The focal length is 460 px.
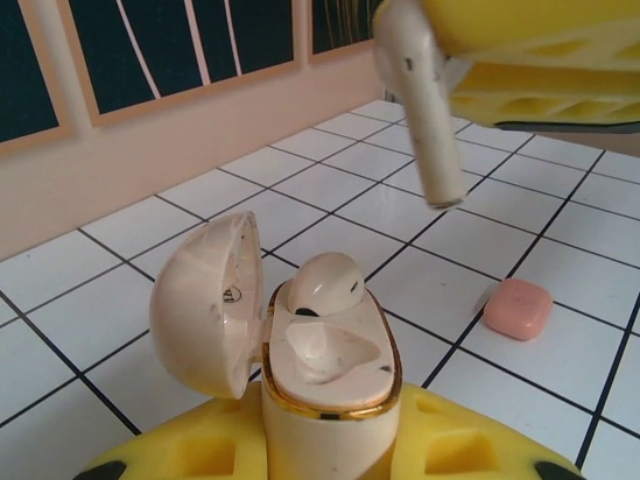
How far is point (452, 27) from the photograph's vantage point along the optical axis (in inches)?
2.25

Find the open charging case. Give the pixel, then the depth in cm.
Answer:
[326, 371], 7.2 cm

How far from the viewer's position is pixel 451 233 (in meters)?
0.489

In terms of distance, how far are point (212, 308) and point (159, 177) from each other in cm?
54.4

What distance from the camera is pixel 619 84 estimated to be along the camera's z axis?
2.89 inches

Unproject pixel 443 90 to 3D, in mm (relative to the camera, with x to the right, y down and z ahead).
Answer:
(16, -20, 61)

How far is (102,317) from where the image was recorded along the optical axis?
385mm

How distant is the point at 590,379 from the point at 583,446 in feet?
0.195

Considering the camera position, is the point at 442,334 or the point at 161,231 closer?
the point at 442,334

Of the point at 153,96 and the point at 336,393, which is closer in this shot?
the point at 336,393

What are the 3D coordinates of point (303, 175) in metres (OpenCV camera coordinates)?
(-0.022, -0.085, 0.610)

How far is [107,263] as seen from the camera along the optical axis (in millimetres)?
446

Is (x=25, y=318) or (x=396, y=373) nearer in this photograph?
(x=396, y=373)

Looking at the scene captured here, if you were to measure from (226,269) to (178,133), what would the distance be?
540 mm

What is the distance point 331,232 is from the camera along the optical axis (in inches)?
19.41

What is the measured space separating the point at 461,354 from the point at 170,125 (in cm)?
41.9

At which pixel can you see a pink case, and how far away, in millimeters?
(517,308), 362 millimeters

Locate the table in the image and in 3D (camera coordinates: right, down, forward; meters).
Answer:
[47,313], at (-0.233, 0.063, 0.388)

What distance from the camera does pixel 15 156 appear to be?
43.3cm

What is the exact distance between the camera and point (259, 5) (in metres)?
0.597
